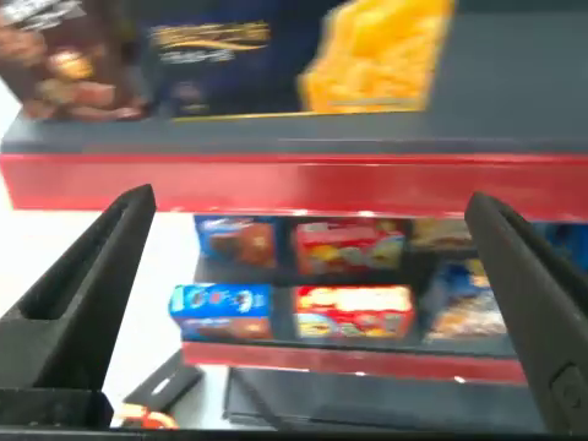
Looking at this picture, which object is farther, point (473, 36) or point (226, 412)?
point (226, 412)

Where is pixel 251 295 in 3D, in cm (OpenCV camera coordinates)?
(-5.3, 9.5, 50.4)

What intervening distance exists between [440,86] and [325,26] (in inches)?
3.64

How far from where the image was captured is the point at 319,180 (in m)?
0.224

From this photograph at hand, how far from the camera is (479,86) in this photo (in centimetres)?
24.2

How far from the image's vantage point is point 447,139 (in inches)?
8.60

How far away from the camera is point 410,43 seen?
192 mm

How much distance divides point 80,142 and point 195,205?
78mm

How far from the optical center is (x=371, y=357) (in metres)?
0.539

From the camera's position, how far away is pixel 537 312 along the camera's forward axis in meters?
0.090

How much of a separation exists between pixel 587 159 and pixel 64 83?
0.281 metres

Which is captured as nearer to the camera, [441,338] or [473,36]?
[473,36]

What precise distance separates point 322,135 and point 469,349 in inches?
16.52

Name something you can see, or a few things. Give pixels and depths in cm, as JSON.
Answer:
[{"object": "dark blue cracker box", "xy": [290, 55], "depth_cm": 19.9}]

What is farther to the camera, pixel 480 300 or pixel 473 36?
pixel 480 300

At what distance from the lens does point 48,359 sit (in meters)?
0.068

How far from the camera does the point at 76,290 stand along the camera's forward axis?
8.5cm

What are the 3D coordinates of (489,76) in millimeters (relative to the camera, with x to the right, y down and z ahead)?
(117, -86, 247)
